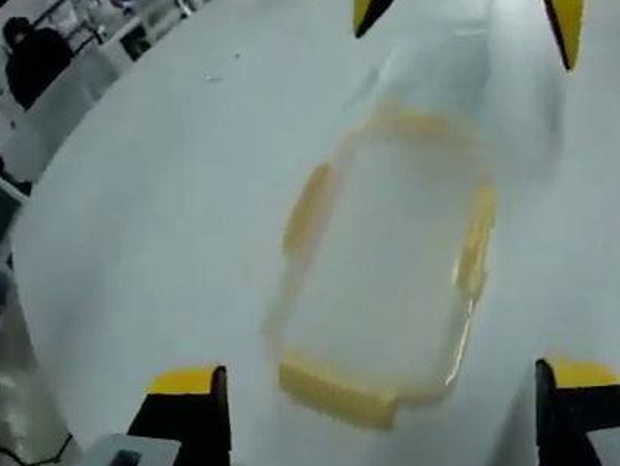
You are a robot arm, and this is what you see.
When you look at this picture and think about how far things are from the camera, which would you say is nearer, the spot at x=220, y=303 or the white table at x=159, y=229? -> The spot at x=220, y=303
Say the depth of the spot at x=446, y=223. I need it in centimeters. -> 18 cm
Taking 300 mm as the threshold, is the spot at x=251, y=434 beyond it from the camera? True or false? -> False
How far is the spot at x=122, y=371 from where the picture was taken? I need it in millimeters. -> 222 mm
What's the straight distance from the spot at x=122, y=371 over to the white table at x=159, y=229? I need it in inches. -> 5 in
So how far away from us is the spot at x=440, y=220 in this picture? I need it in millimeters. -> 181 mm
